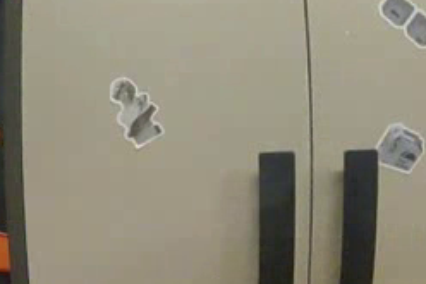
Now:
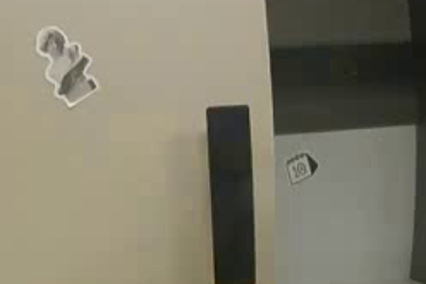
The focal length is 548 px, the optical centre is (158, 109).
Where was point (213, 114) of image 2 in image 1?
[264, 158]
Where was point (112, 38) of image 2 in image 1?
[176, 90]
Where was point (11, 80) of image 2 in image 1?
[85, 123]
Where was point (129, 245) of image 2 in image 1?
[182, 270]
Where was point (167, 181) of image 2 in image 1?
[218, 215]
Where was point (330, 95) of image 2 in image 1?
hidden
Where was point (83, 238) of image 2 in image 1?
[141, 263]
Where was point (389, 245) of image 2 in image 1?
hidden
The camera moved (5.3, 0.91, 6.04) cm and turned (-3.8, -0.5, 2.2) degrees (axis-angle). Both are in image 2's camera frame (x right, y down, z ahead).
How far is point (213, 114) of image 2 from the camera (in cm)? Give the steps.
Match in image 1: (264, 158)
Lens distortion: too large to triangulate
Estimated depth ≈ 39.6 cm
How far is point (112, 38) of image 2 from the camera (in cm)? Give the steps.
Match in image 1: (176, 90)
Lens distortion: too large to triangulate
Estimated depth ≈ 40.7 cm
